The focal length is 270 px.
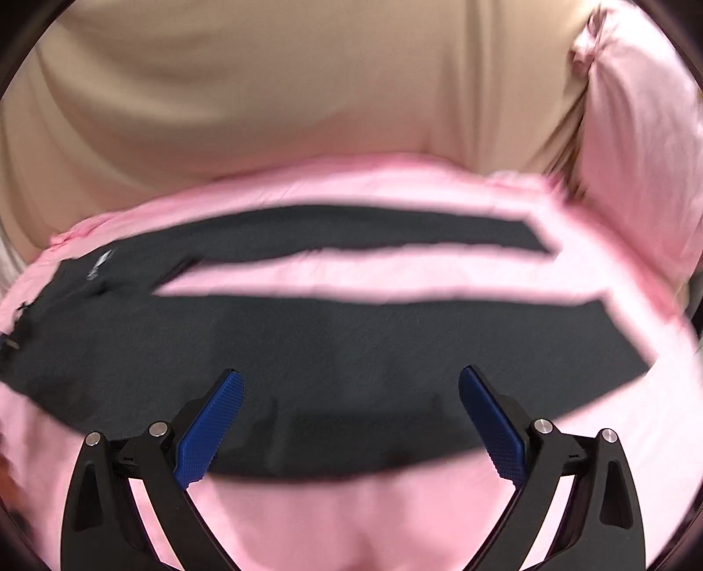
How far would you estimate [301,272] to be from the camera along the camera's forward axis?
0.213 metres

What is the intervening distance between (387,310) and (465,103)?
43.3 centimetres

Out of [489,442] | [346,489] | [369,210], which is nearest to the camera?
[489,442]

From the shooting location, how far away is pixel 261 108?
0.383m

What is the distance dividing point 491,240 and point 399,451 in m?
0.219

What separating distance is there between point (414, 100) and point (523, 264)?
35.1 centimetres

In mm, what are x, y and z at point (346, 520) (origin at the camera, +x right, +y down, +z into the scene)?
(-5, 104, 93)

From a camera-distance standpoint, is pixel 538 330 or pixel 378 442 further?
pixel 538 330

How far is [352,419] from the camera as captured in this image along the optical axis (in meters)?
0.137

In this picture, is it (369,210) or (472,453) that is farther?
(369,210)

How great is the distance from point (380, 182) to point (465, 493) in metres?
0.346

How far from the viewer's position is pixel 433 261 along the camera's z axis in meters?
0.220

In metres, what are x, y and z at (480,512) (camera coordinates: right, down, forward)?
(0.059, 0.105, 0.089)

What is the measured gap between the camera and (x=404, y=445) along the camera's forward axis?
4.93 inches

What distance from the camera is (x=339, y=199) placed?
0.299 meters

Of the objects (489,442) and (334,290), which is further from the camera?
(334,290)

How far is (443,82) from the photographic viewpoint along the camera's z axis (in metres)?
0.344

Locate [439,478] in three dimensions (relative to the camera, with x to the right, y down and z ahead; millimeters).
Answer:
(41, 91, 108)

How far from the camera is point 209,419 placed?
0.075 metres

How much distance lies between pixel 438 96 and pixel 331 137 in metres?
0.210

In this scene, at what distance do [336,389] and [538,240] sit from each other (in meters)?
0.267

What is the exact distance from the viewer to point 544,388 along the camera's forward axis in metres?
0.138

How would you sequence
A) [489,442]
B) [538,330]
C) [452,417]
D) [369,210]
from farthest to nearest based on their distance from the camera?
[369,210], [538,330], [452,417], [489,442]
